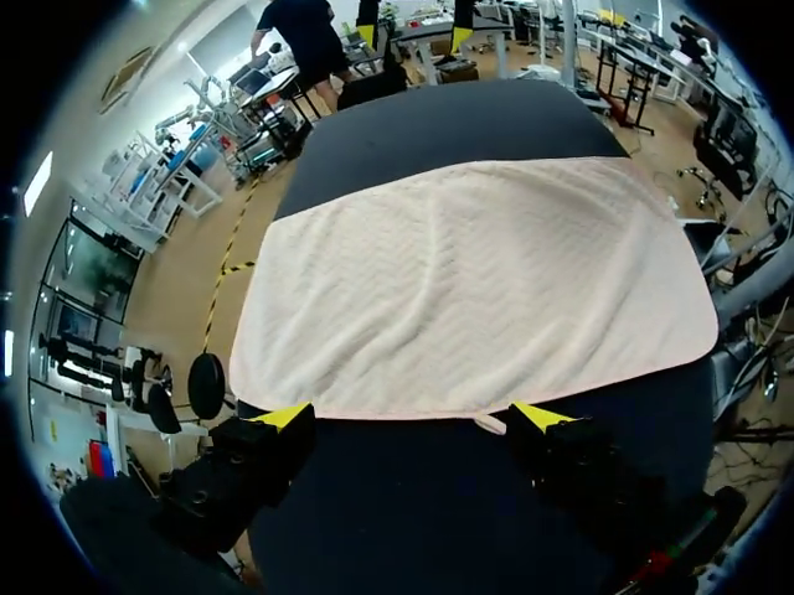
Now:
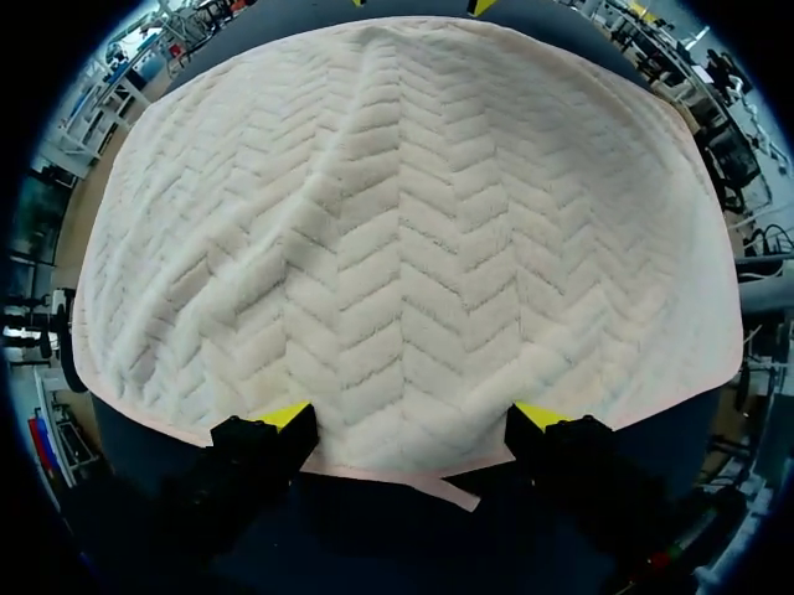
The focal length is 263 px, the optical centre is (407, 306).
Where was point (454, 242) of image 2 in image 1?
[484, 312]
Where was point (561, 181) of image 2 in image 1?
[533, 271]
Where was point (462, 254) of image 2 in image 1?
[488, 316]
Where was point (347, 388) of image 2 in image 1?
[447, 375]
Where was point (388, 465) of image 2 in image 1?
[462, 407]
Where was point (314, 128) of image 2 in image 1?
[416, 263]
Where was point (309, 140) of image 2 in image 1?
[416, 270]
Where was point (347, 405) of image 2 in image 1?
[447, 383]
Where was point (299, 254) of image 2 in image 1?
[422, 324]
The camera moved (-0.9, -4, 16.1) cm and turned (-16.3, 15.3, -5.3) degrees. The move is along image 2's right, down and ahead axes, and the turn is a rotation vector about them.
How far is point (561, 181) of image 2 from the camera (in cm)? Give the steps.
Match in image 1: (533, 271)
Lens distortion: too large to triangulate
Depth by eye ≈ 11.1 cm
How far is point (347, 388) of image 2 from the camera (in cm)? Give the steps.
Match in image 1: (447, 375)
Lens distortion: small
Without the rotation = (447, 375) rotated by (16.3, -15.3, 5.3) degrees = (373, 298)
Parallax in y = 298 - 388 = -90 px
Pixels from centre = 298 - 306 = -8 px
Depth = (focal length * move down - pixels from centre * move ahead) / parallax = (263 * (-4) - (-8) * 16.1) / (-90) = (-1052 - (-128.8)) / (-90) = -923.2 / (-90) = 10.3 cm
